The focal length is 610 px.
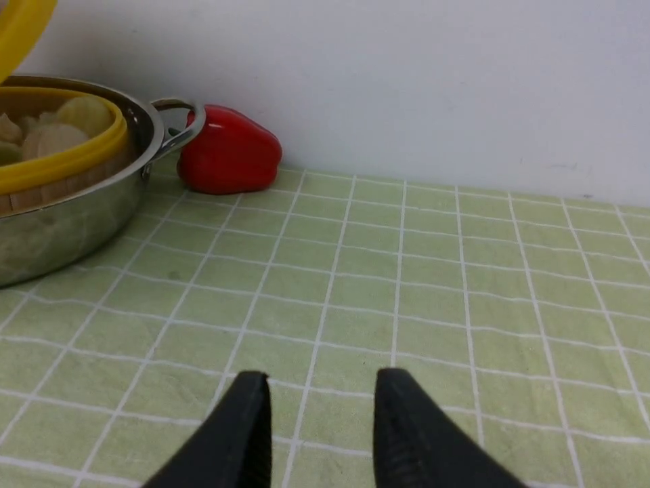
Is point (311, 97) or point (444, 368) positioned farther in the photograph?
point (311, 97)

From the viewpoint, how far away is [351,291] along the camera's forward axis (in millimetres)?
431

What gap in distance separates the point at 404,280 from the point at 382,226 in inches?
3.04

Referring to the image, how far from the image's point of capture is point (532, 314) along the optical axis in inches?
16.56

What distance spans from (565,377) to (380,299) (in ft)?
0.41

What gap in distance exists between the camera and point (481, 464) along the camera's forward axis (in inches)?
3.23

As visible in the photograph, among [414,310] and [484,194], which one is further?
[484,194]

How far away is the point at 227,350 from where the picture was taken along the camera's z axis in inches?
14.52

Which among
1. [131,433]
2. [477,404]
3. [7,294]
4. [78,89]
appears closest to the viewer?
[131,433]

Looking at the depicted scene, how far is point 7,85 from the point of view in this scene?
51.8 centimetres

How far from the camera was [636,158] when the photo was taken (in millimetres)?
552

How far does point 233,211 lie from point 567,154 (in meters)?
0.30

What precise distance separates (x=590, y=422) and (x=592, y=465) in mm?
31

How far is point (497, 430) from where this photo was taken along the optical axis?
33.0 cm

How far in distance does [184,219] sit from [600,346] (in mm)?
321

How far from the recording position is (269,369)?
35.7 centimetres

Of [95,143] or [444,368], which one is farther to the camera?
[95,143]

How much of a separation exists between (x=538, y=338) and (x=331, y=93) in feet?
0.94

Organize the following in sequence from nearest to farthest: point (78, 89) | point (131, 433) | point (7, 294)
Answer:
point (131, 433) → point (7, 294) → point (78, 89)

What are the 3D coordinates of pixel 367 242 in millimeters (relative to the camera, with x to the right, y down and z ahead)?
(34, -1, 491)

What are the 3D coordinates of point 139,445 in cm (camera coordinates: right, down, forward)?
(-9.3, 10.1, 30.5)

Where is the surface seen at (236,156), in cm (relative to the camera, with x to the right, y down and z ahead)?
(-7.5, -7.5, 52.2)

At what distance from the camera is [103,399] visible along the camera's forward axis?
1.080ft
